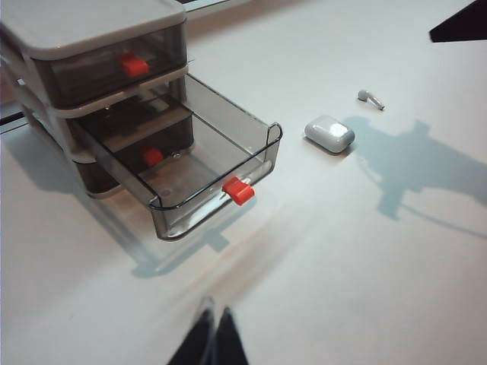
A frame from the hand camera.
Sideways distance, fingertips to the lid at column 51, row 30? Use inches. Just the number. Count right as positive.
-5.5
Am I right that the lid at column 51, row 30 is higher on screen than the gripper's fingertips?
yes
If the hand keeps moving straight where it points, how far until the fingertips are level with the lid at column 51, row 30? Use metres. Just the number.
0.213
